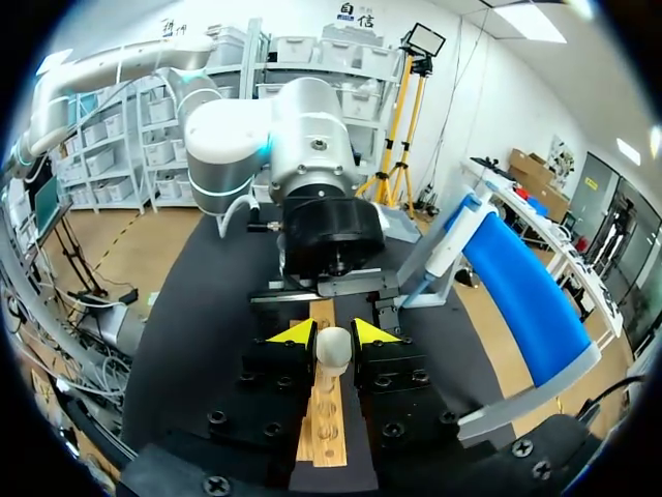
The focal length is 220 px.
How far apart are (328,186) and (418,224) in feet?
7.699

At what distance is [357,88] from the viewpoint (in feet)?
4.318

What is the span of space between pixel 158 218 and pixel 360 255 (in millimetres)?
2497

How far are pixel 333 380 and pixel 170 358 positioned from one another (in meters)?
0.289

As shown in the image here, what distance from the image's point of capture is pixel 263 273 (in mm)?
456

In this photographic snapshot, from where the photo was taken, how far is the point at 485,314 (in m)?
1.355

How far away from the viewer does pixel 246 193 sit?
0.306 metres

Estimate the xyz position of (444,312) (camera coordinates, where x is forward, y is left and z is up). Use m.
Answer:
(0.424, -0.241, -0.155)

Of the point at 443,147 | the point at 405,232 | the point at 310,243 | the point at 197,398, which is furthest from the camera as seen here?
the point at 443,147

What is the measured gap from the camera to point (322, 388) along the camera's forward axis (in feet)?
0.697

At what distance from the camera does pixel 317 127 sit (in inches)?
8.04

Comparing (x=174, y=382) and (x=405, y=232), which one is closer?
(x=174, y=382)

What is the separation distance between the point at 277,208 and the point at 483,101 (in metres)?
2.825

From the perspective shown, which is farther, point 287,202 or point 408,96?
point 408,96

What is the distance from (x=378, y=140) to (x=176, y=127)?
87.32 inches

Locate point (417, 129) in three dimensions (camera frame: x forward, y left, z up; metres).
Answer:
(2.074, -0.906, 1.243)

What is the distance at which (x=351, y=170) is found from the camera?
208 mm

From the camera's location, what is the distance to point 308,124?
0.205m

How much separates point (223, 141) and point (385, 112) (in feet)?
6.640

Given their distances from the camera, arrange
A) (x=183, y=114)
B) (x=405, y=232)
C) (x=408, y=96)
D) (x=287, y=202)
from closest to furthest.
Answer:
(x=287, y=202) < (x=183, y=114) < (x=405, y=232) < (x=408, y=96)

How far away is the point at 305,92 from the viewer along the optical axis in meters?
0.227

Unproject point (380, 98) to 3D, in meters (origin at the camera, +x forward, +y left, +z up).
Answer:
(1.754, -0.430, 1.383)

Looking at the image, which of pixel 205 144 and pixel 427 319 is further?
pixel 427 319
